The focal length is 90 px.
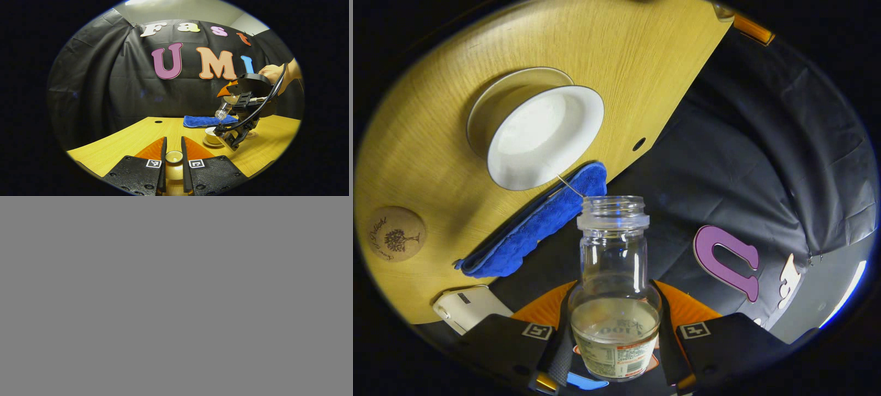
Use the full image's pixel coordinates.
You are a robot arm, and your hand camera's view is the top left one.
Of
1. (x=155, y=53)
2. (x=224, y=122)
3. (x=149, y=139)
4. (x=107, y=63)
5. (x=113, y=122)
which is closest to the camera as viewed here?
(x=149, y=139)

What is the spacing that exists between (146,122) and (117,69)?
0.517 meters

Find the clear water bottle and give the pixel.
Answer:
[223, 109]

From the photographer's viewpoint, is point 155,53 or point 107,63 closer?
point 107,63

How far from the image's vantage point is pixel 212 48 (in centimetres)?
56.3

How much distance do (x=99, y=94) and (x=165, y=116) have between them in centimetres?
54.5

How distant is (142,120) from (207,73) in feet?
2.018

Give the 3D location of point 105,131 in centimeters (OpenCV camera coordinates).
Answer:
(-52.9, 27.7, 47.3)

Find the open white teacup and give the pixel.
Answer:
[212, 134]

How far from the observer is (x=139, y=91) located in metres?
0.664

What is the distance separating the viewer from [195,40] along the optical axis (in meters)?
0.578

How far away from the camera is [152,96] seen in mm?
675

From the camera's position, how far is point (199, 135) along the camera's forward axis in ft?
1.099

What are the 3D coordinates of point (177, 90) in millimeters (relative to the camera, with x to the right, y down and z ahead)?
(26, -80, 645)

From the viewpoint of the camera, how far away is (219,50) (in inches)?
21.88

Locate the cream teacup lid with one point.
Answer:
[173, 157]

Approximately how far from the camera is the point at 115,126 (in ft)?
1.840

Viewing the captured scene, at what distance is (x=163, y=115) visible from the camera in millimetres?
689

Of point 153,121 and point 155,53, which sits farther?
point 155,53

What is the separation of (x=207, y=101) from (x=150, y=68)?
539mm
